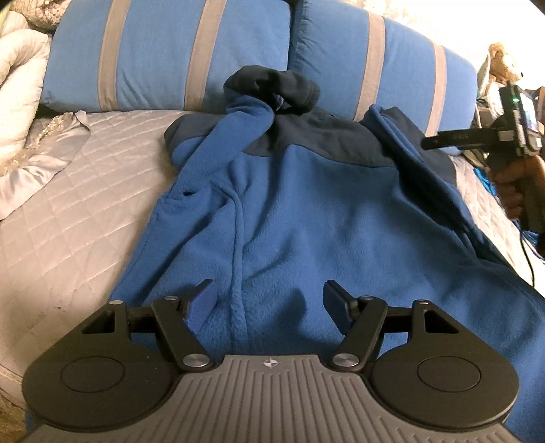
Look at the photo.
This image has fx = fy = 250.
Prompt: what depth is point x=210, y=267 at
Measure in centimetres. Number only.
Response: 18.2

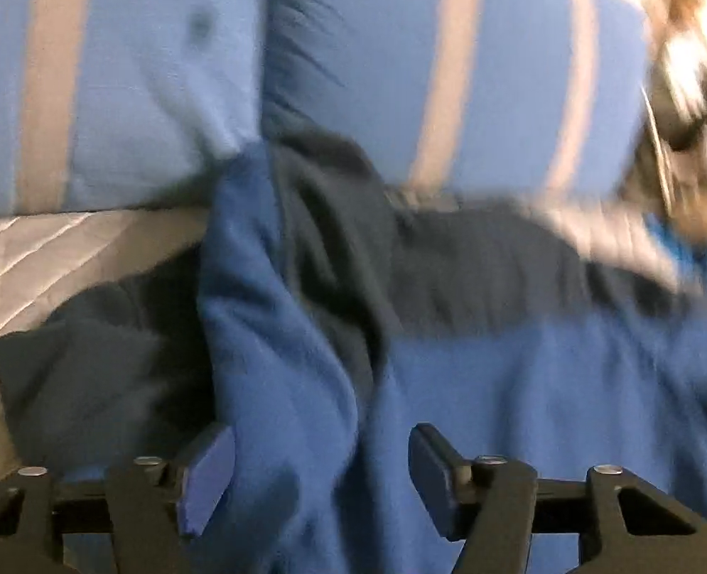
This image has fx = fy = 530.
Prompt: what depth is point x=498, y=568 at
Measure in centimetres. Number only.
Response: 6.3

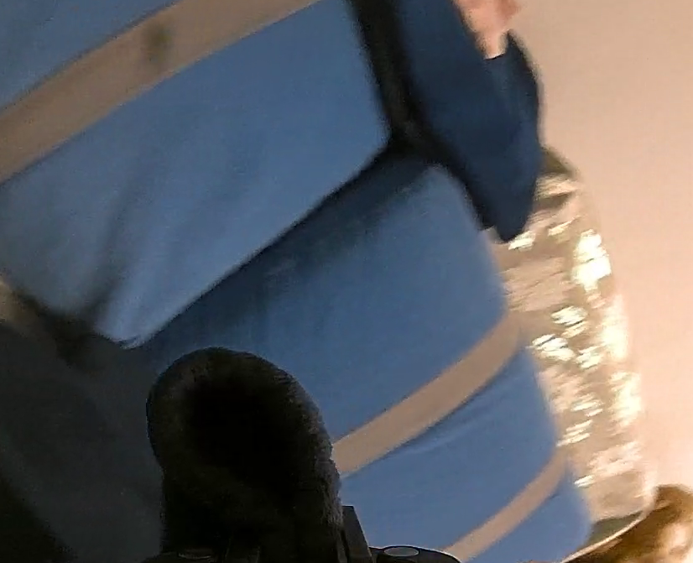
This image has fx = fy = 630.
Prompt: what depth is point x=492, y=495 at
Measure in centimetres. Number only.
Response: 59.9

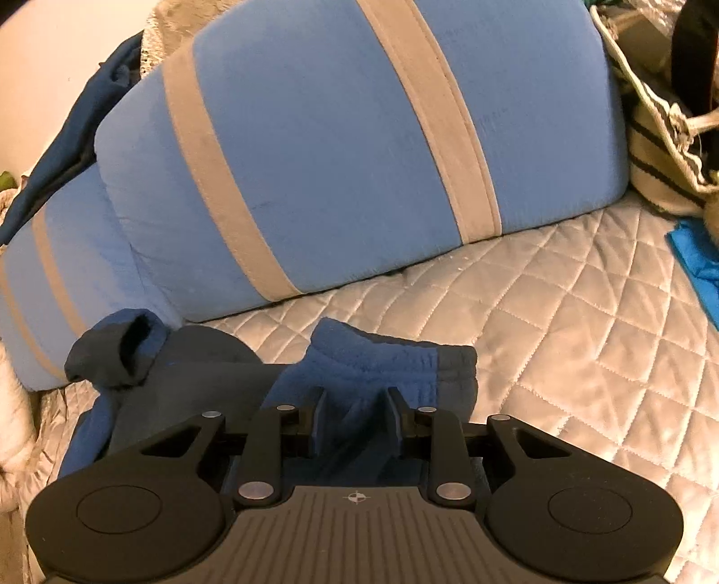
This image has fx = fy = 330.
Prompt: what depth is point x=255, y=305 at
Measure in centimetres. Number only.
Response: 37.6

